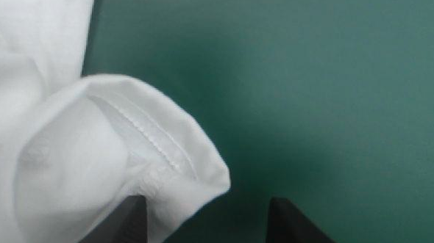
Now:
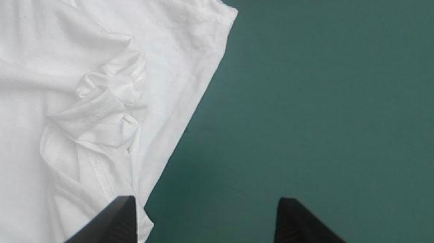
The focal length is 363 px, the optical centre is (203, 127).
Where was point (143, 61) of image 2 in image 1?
out of view
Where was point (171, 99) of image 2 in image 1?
[26, 31]
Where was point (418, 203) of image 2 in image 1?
out of view
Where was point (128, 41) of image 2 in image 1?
out of view
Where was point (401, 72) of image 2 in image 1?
out of view
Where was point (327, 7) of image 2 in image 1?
out of view
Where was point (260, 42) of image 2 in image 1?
out of view
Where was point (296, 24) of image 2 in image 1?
out of view
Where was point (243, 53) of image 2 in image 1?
out of view
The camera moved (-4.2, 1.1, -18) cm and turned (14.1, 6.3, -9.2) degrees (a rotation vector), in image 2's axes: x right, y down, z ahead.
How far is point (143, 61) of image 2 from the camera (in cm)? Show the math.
Match in image 1: out of view, so can't triangulate
Estimated depth ≈ 27.6 cm
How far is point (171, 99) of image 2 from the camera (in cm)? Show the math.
Match in image 1: (26, 31)
Lens distortion: small
Without the rotation = (26, 31) rotated by (-14.1, -6.3, 9.2) degrees = (-6, 89)
Shift in x = -6 - 171 = -177 px
Pixels from centre = -6 - 203 = -209 px
Depth = (focal length * move right - pixels from centre * move ahead) / shift = (363 * (-4.2) - (-209) * (-18)) / (-177) = (-1524.6 - 3762) / (-177) = -5286.6 / (-177) = 29.9 cm
